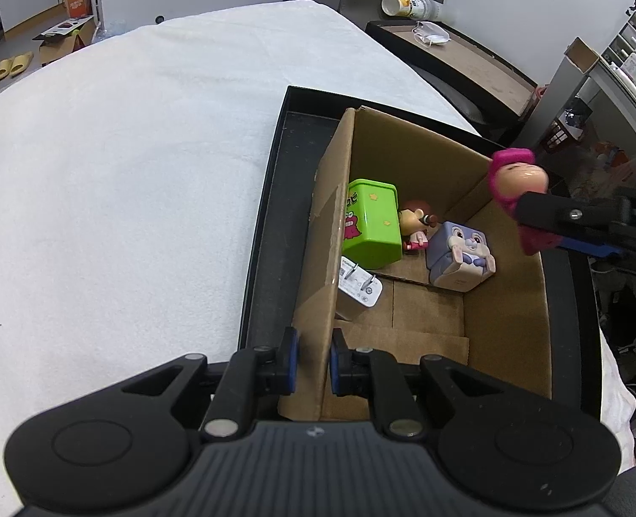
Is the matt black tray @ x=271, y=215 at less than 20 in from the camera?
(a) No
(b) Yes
(b) Yes
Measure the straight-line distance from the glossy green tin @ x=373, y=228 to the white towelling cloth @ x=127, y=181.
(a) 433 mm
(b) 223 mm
(b) 223 mm
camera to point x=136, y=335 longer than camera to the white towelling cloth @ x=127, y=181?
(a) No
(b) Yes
(a) No
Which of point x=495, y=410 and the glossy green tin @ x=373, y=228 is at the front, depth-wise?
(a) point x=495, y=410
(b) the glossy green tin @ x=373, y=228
(a) point x=495, y=410
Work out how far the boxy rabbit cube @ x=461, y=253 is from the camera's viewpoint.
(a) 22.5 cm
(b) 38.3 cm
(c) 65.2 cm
(a) 22.5 cm
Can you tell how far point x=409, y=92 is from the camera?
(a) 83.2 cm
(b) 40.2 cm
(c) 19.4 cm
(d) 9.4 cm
(b) 40.2 cm
